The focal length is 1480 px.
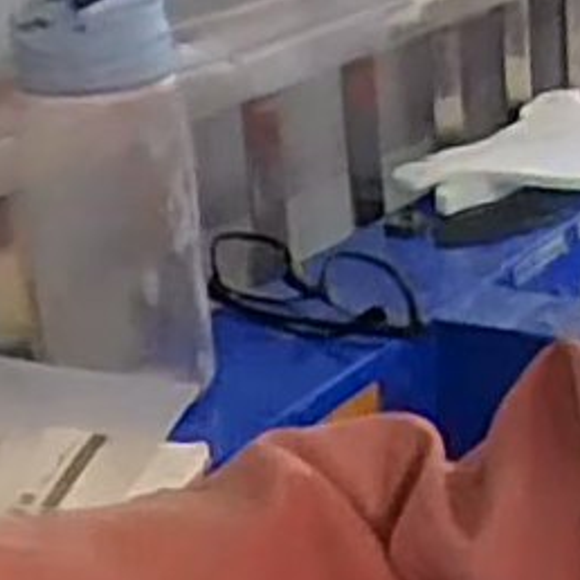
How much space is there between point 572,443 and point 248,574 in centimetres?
8.9

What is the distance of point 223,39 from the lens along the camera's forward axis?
75.4cm

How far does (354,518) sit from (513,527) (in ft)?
0.160

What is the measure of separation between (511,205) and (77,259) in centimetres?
29.2

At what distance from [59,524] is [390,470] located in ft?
0.302

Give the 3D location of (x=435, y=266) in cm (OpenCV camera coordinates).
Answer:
(8.0, -1.3, 81.4)

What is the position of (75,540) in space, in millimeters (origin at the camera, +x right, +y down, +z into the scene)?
(-55, 64, 381)

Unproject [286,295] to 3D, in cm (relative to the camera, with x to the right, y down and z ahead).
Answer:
(-0.2, 0.3, 76.3)

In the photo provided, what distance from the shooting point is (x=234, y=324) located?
2.440ft

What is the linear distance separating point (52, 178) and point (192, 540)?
305 mm

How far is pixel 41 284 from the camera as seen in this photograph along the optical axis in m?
0.721

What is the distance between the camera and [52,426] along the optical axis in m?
0.571

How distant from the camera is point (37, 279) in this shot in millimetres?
719

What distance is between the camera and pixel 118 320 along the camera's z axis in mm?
753

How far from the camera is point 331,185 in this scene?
3.585 feet

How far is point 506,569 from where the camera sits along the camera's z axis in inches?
14.11

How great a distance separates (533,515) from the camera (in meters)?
0.360

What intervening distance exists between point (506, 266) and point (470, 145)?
15.4 centimetres
